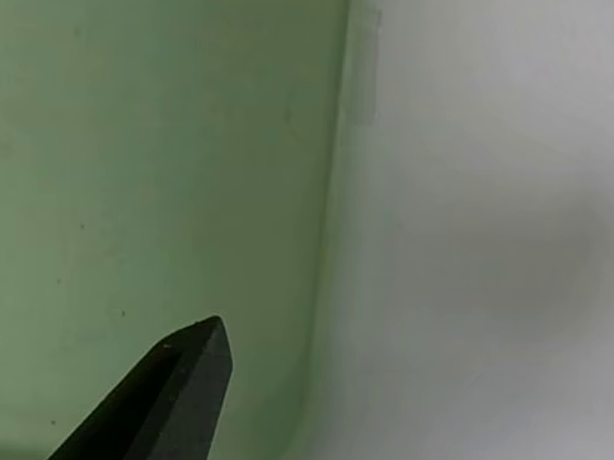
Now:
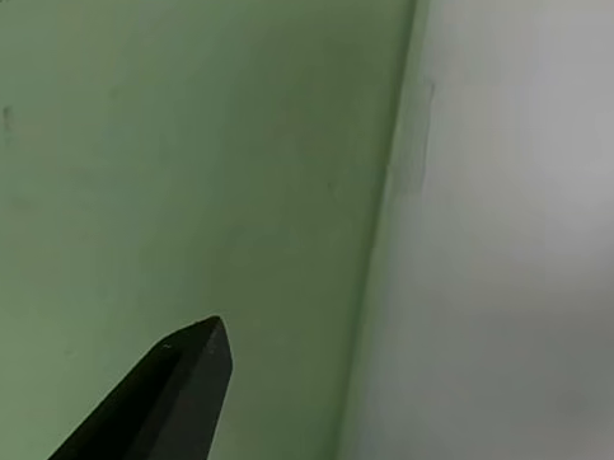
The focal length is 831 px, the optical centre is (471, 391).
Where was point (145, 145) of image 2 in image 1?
[110, 86]
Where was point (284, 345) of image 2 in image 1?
[255, 270]
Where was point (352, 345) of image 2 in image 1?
[318, 267]
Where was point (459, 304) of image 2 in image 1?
[415, 225]
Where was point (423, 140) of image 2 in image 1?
[374, 69]
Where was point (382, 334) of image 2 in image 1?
[345, 257]
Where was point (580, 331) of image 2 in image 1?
[527, 245]
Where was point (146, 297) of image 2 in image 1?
[124, 232]
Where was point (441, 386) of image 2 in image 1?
[402, 302]
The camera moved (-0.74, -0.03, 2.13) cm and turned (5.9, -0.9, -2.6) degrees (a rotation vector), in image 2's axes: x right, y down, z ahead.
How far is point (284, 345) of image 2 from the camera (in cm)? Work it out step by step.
Match in image 1: (255, 270)
Lens distortion: small
Without the rotation = (255, 270) rotated by (-5.9, 0.9, 2.6) degrees = (275, 347)
Parallax in x = 275 - 284 = -9 px, too small to triangulate
Estimated depth ~ 22.0 cm
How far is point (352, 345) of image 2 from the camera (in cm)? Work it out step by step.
Match in image 1: (318, 267)
Lens distortion: small
Without the rotation = (318, 267) rotated by (-5.9, 0.9, 2.6) degrees = (337, 347)
Parallax in x = 337 - 352 = -15 px
Pixels from centre = 337 - 471 = -134 px
Depth = (focal length * move right - pixels from centre * move ahead) / parallax = (831 * (-0.74) - (-134) * 2.13) / (-15) = (-614.94 - (-285.42)) / (-15) = -329.52 / (-15) = 22.0 cm
